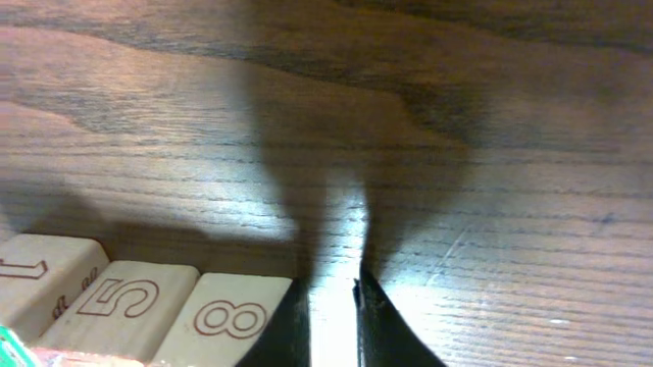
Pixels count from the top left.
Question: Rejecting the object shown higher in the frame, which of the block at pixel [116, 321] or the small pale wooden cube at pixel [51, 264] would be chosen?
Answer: The block.

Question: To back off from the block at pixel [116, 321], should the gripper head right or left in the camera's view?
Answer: Right.

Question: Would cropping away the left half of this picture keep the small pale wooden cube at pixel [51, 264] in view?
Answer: No.

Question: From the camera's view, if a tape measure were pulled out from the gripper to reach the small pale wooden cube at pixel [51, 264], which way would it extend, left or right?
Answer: Left.

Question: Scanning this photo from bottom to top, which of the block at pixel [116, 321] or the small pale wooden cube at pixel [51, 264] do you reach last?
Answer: The small pale wooden cube.

